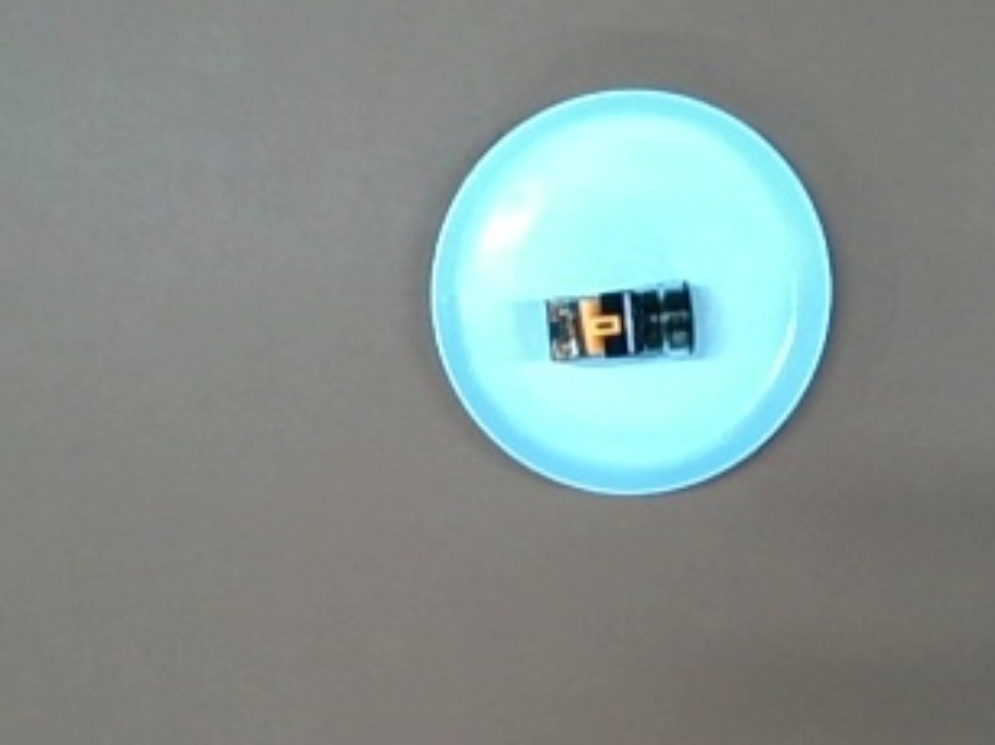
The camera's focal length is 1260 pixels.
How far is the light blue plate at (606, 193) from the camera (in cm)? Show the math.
Actual span: about 18.6 cm
Edge pixels: (632, 92), (632, 492)
Span in the image = 492 - 92 = 400 px
Depth = focal length * actual span / span in the image = 1260 * 18.6 / 400 = 58.6 cm
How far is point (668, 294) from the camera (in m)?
0.581
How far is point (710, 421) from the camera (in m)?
0.610
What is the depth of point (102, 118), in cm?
60.2
